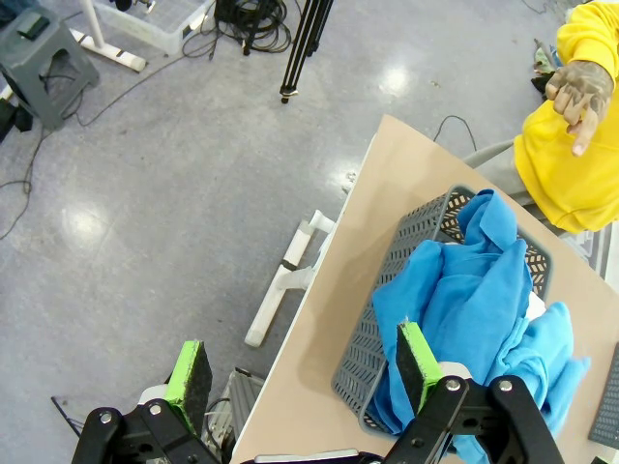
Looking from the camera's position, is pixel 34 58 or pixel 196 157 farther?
pixel 196 157

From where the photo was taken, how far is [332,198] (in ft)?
4.68

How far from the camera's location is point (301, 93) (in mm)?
1466

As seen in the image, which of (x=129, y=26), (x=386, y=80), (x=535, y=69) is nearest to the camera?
(x=129, y=26)

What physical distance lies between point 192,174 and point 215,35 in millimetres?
703

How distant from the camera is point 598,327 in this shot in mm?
619

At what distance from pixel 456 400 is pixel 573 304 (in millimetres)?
741

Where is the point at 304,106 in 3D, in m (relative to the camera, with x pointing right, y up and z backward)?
(-0.023, 0.557, -1.459)

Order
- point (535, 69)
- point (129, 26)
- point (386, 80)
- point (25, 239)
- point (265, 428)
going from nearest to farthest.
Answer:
point (265, 428) < point (25, 239) < point (129, 26) < point (386, 80) < point (535, 69)

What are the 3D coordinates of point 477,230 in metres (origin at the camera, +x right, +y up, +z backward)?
(0.168, 0.004, -0.324)

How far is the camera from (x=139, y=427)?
3.34 inches

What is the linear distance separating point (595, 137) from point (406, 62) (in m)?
1.32

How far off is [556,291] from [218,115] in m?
1.32

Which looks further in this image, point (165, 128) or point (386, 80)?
point (386, 80)

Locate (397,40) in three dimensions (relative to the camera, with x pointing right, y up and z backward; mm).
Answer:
(483, 1059, -1662)

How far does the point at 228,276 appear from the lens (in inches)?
50.43

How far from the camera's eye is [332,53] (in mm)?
1539

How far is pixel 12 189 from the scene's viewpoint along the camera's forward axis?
1.09 metres

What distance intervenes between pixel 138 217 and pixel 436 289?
120.5 cm

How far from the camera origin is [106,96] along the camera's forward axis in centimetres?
124.9

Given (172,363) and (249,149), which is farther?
(249,149)

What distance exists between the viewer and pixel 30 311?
105.1 centimetres

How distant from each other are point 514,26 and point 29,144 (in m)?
3.17
